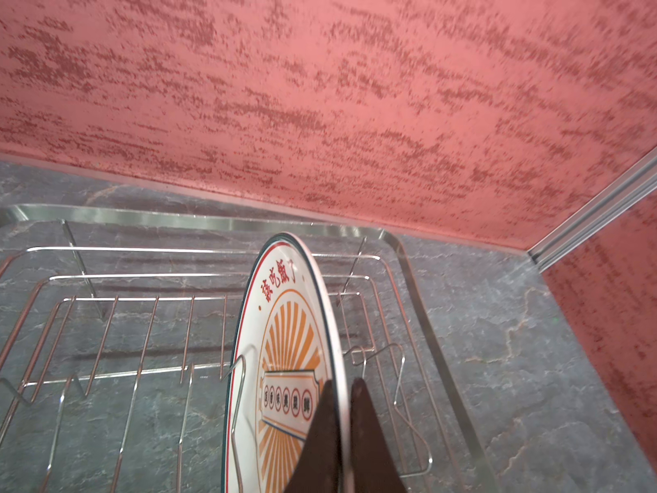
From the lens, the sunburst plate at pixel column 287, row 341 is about 15.4 cm away.
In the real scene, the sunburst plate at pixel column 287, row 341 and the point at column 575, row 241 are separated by 59.0 cm, point to point.
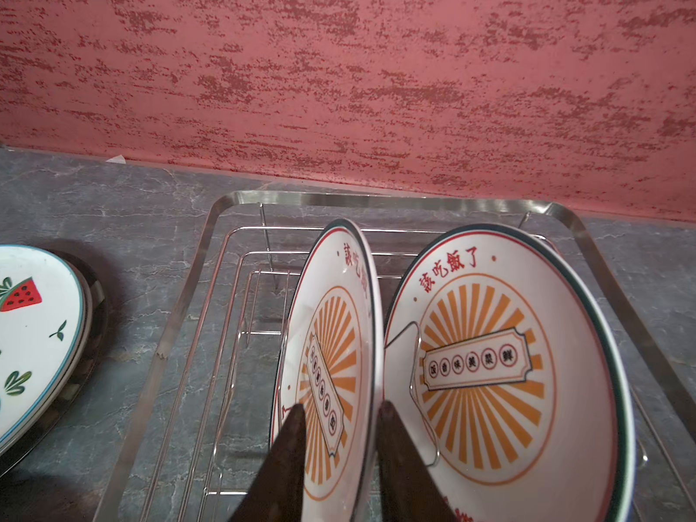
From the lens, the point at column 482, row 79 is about 31.9 cm away.
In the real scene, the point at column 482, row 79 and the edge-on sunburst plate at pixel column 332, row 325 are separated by 30.0 cm, point to point.
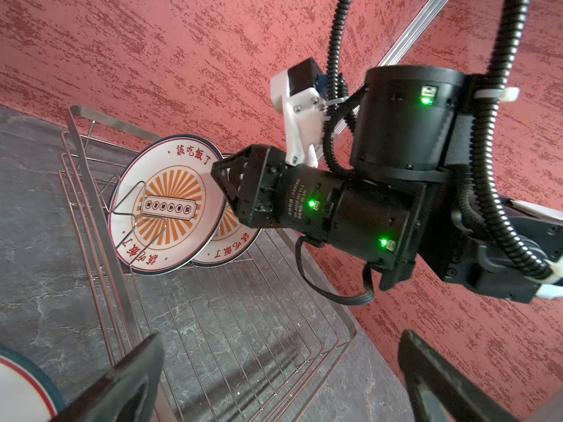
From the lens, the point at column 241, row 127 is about 66.1 cm away.
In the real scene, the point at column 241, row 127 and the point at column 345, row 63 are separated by 36.9 cm, point to point.
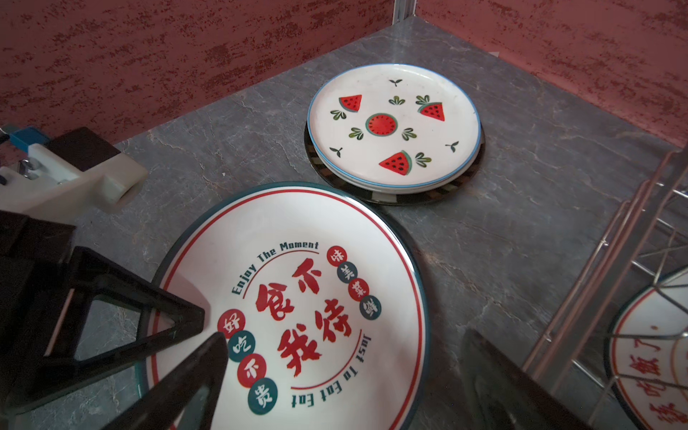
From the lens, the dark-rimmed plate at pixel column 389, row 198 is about 25.4 cm away.
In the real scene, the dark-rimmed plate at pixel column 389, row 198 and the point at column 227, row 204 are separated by 16.1 cm, point to point.
